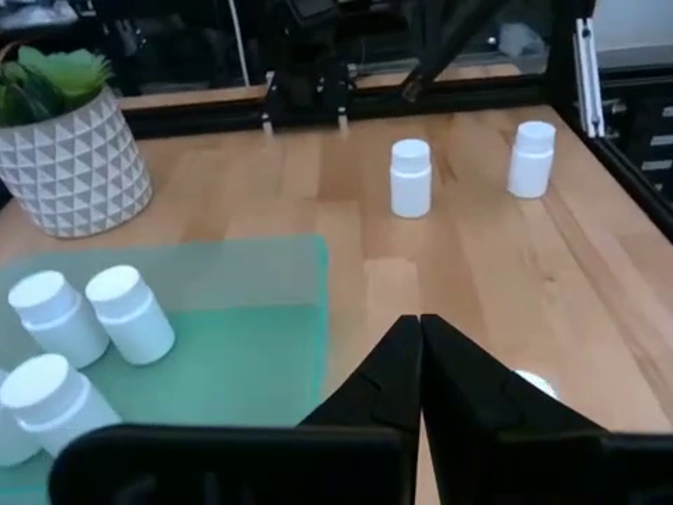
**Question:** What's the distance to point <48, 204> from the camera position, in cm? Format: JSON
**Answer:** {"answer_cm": 46.4}

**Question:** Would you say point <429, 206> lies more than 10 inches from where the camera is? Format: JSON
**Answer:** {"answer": true}

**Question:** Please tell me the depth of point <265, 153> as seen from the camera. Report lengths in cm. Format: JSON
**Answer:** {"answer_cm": 60.2}

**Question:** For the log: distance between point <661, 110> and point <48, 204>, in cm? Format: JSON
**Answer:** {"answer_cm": 78.0}

